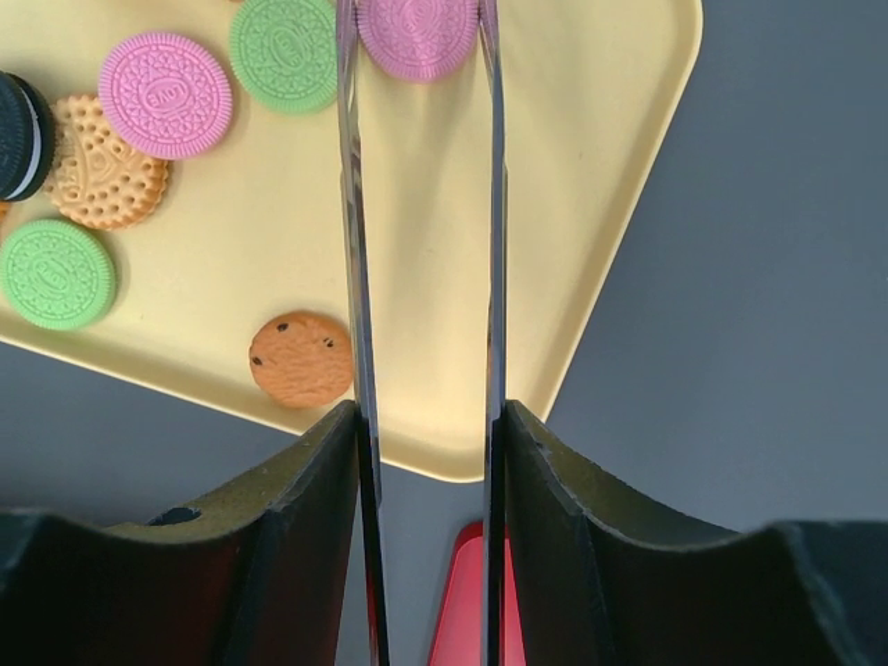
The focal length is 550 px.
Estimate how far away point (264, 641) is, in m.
0.066
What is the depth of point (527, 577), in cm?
10.2
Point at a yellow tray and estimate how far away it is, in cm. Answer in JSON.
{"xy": [242, 246], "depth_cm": 21.8}
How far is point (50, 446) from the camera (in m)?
0.238
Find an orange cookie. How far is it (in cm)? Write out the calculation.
Location: (300, 353)
Endpoints: (250, 360), (351, 360)
Apparent size = 351 − 250 = 101 px
True size ≈ 4.2 cm
Distance = focal length × true size / apparent size = 550 × 4.2 / 101 = 22.9 cm
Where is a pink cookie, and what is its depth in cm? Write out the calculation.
Location: (164, 90)
Endpoints: (99, 95), (231, 95)
Apparent size = 231 − 99 = 132 px
True size ≈ 4.4 cm
Distance = focal length × true size / apparent size = 550 × 4.4 / 132 = 18.3 cm
